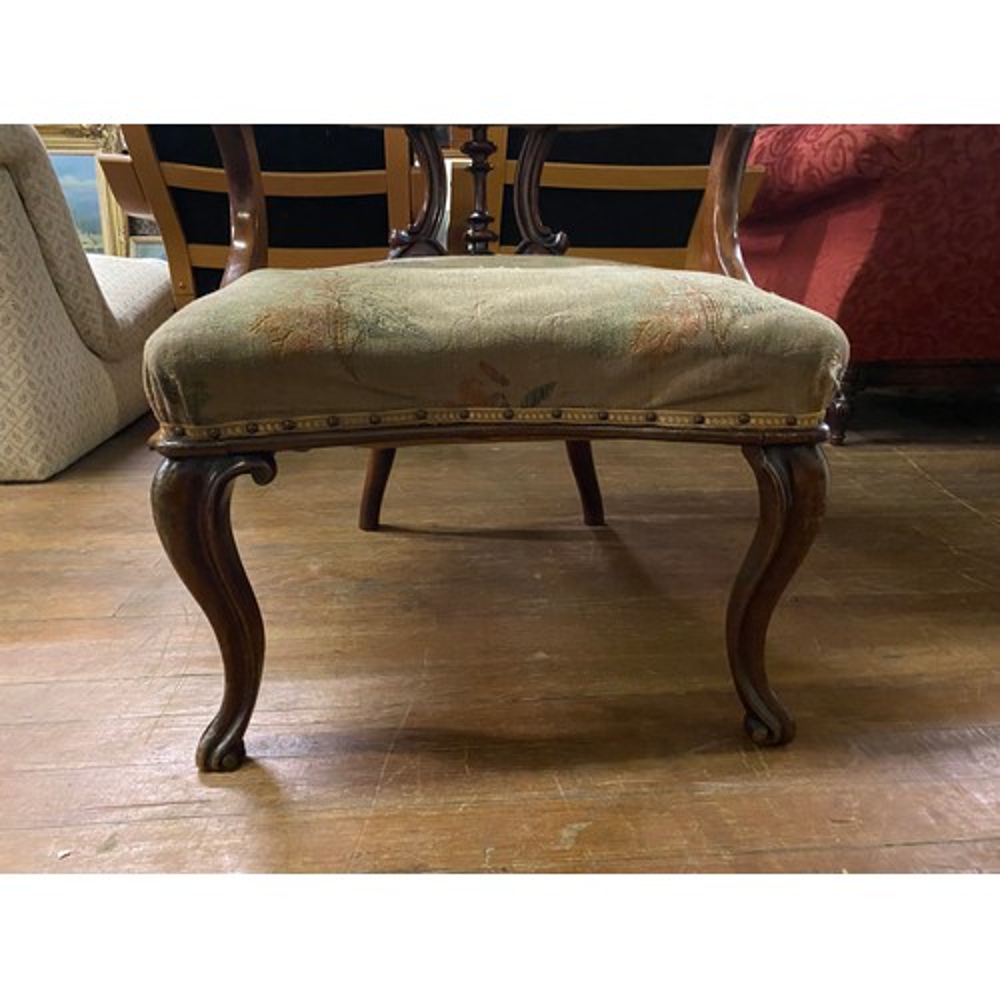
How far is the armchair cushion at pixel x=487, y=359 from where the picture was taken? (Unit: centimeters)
93.1 cm
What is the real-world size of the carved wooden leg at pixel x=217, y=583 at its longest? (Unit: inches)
9.6 in
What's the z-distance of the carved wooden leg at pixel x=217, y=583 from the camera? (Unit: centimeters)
98.1 cm
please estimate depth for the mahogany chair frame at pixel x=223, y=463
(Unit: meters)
0.943 m
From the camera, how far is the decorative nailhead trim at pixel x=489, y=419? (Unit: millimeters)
953 mm
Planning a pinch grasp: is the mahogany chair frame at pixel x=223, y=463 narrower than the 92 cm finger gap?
yes
